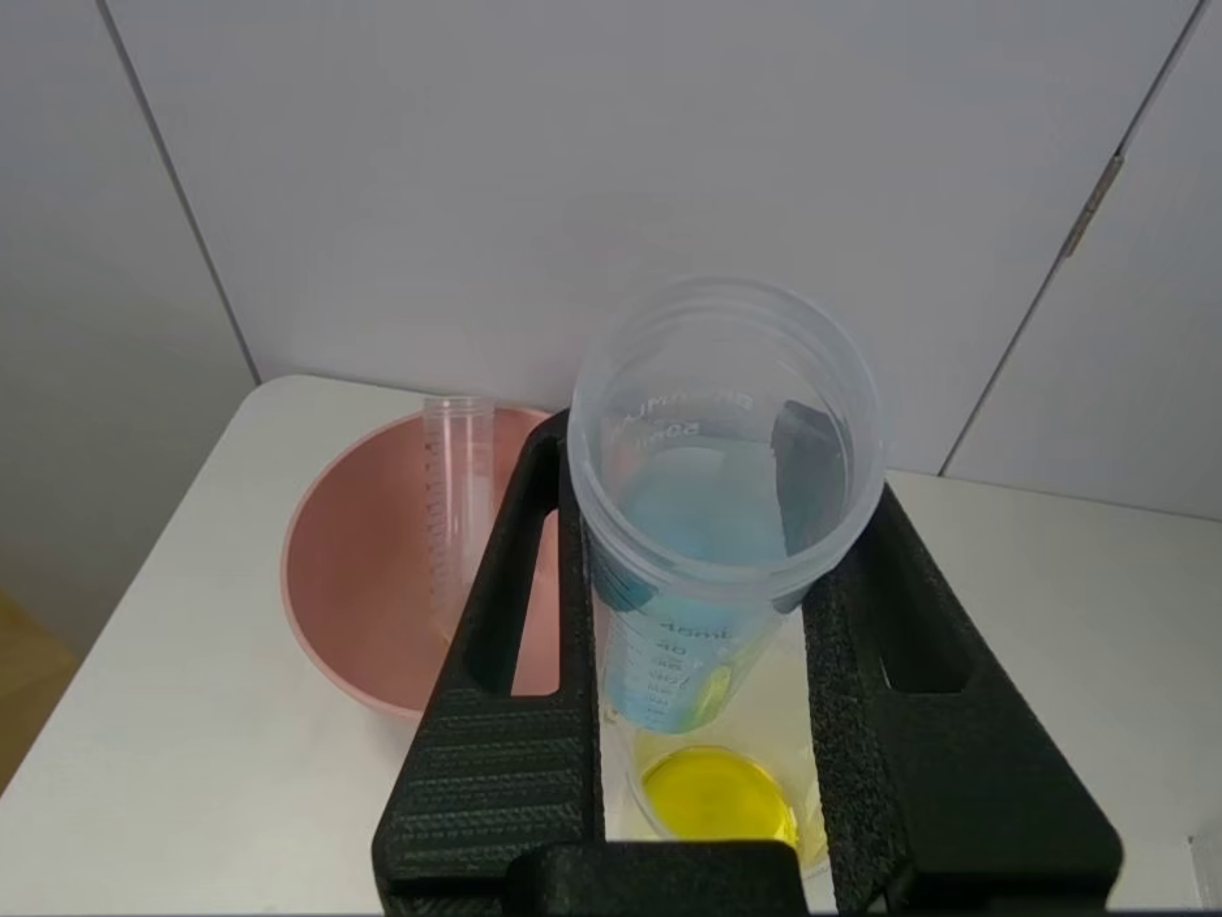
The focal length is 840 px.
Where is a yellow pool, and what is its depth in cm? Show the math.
Location: (719, 800)
Edge pixels: (644, 789), (787, 800)
Size in the image = √((787 − 644)² + (800 − 789)²) = 143 px
True size ≈ 6.1 cm
Distance = focal length × true size / size in the image = 840 × 6.1 / 143 = 35.8 cm
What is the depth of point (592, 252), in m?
0.392
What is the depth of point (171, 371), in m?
0.520
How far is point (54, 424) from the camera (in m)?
0.598
